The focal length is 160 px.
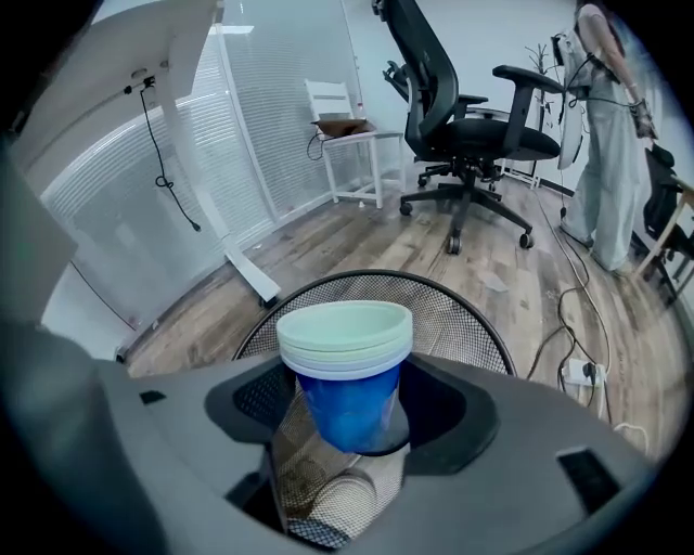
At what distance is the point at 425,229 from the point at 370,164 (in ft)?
3.689

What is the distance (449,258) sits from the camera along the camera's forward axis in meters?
0.528

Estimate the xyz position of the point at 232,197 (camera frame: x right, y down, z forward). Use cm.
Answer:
(-61.2, -39.7, 73.8)

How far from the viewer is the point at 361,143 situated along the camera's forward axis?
4.086 feet

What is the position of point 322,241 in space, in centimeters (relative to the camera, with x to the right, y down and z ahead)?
(-11.3, -14.5, 77.1)

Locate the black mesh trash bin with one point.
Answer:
(468, 317)

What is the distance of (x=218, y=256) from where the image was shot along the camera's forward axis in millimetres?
775

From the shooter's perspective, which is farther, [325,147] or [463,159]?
[325,147]

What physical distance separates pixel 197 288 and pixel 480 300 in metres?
1.175

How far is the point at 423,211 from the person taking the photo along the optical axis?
2.712 ft

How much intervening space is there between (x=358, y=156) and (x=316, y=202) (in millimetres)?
623

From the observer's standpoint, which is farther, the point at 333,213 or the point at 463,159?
the point at 333,213

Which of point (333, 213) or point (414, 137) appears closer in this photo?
point (414, 137)

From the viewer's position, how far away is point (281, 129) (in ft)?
2.488

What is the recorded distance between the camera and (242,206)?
798 mm

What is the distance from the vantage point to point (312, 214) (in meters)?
1.065

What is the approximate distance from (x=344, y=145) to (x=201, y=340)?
152.3 centimetres

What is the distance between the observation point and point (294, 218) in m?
1.060
